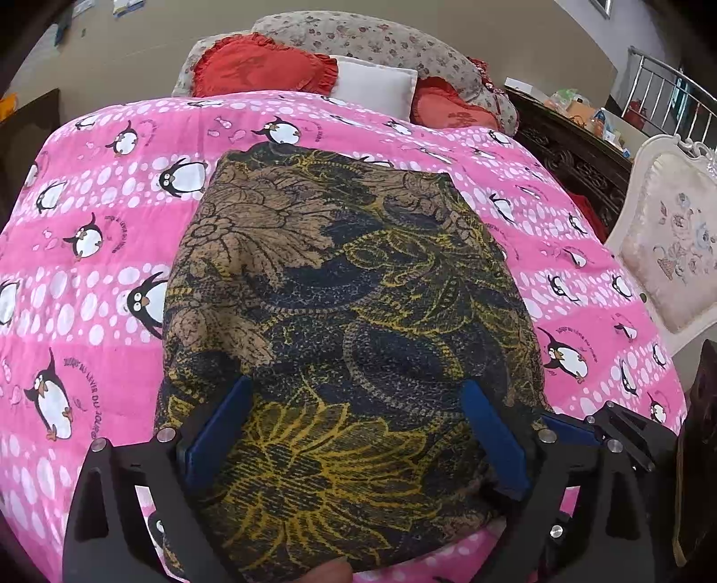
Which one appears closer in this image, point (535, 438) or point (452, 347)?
point (535, 438)

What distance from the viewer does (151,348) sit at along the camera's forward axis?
12.1 centimetres

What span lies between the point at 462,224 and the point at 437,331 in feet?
0.357

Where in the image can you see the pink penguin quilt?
(90, 251)

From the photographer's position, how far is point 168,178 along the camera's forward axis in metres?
0.198

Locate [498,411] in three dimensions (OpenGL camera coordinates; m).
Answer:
(0.049, -0.039, -0.082)

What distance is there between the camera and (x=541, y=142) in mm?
922

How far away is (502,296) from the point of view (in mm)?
153

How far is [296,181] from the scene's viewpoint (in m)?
0.186

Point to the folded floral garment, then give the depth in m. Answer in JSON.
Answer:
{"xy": [350, 323], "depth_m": 0.119}

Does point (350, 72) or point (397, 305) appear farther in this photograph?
point (350, 72)

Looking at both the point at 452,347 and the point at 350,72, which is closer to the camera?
the point at 452,347

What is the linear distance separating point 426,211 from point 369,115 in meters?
0.309

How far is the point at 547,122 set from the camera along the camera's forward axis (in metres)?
0.848

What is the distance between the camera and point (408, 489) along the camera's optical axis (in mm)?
85

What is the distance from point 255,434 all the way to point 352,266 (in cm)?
9.2

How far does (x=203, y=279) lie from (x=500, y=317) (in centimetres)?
15.5

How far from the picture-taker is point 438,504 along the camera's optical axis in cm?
8.4

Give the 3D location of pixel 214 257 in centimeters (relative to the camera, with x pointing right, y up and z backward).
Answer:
(-7.2, 2.2, -12.3)
